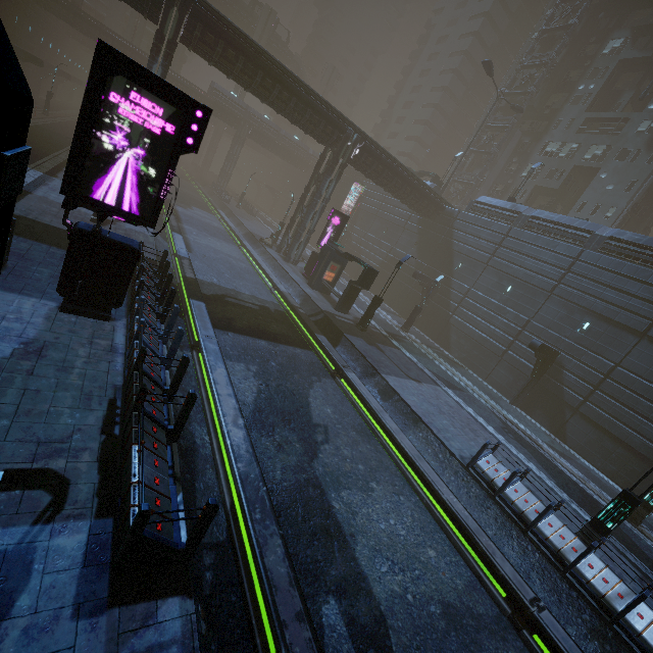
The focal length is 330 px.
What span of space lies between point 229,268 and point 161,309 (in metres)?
12.6

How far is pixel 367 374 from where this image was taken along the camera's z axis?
645 inches

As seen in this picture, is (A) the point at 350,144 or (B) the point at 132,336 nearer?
(B) the point at 132,336

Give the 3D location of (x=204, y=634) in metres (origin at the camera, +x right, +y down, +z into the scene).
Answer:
(-1.73, 4.36, 4.63)

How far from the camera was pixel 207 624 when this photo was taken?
190 inches

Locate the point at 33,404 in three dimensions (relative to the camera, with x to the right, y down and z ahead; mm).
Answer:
(-5215, 1388, 5805)

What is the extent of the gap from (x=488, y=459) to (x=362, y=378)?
6.42 m

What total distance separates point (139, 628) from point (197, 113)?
9.38m

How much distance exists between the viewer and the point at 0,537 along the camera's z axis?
407 cm

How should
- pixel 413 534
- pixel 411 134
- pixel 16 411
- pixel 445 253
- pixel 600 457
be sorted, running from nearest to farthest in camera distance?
pixel 16 411 → pixel 413 534 → pixel 600 457 → pixel 445 253 → pixel 411 134

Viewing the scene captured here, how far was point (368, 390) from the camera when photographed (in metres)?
14.5

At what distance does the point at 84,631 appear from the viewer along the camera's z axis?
372cm

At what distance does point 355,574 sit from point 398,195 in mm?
31088

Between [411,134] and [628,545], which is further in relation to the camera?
[411,134]

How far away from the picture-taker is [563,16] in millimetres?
41219

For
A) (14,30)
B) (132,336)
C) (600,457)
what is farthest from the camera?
(14,30)

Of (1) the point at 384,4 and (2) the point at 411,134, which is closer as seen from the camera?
(2) the point at 411,134

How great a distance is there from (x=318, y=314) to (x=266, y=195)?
62.3 meters

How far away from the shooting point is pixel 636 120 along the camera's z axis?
34.8 meters

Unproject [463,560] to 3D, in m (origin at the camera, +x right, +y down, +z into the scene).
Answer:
(3.88, 6.63, 9.24)

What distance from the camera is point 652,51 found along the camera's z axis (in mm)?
35125

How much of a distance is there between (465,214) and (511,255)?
693cm

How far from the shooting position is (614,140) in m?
35.9
